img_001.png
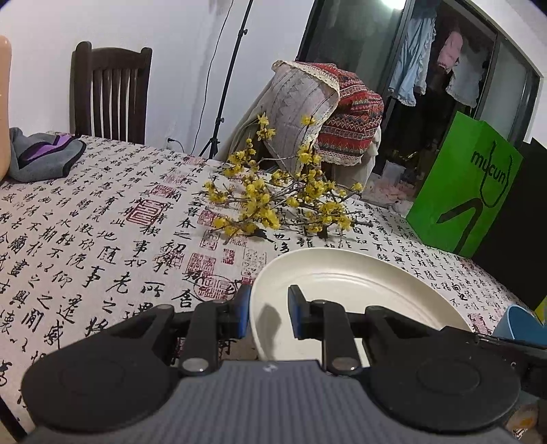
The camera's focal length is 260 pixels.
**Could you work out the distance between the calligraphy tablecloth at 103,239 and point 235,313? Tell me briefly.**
Approximately 21.8 centimeters.

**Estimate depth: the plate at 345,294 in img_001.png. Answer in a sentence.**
The depth is 21.2 centimeters.

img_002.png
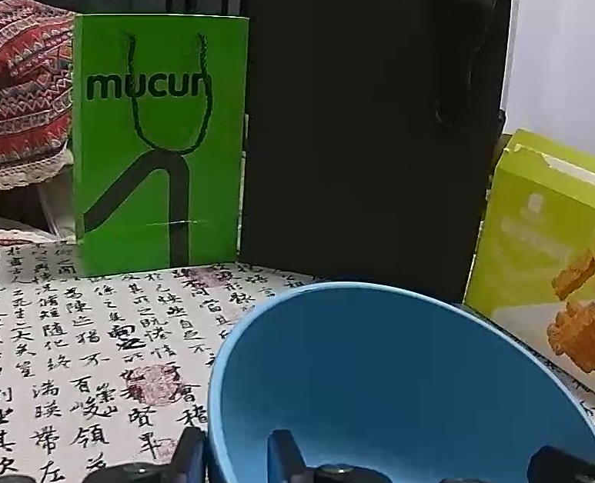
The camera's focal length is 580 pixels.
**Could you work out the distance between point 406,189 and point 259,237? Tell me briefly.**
Roughly 17.4 centimeters.

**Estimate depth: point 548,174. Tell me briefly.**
About 52.0 centimeters from the camera.

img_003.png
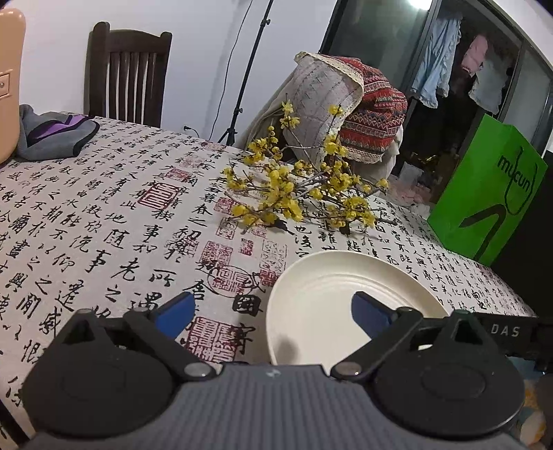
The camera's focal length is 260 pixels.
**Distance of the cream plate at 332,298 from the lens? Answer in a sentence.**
It's roughly 23.7 centimeters from the lens.

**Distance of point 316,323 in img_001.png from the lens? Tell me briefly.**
Depth: 9.7 centimeters.

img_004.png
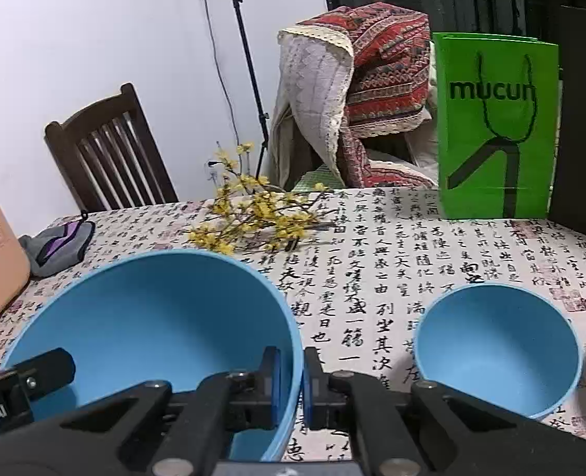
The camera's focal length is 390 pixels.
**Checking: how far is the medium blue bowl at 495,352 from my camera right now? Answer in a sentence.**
That's 34.0 centimeters.

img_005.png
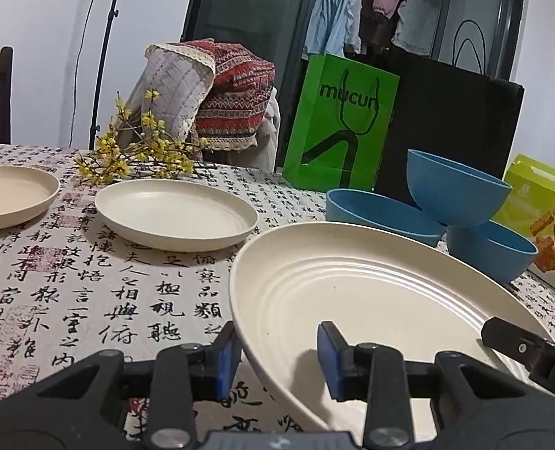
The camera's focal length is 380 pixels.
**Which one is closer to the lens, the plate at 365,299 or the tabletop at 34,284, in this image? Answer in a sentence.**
The plate is in front.

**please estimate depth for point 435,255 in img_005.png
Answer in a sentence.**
Point 435,255 in img_005.png sits about 24.1 centimeters away.

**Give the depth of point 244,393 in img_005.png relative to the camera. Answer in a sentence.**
Its depth is about 22.5 centimeters.

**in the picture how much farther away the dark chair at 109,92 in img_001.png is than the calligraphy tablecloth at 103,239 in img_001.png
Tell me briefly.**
Close to 39.0 centimeters.

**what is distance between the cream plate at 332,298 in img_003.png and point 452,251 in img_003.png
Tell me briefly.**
35.3 centimeters or so.

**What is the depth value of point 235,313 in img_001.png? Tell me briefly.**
Approximately 9.7 centimeters.

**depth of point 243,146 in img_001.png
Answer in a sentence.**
I'd estimate 104.6 centimeters.

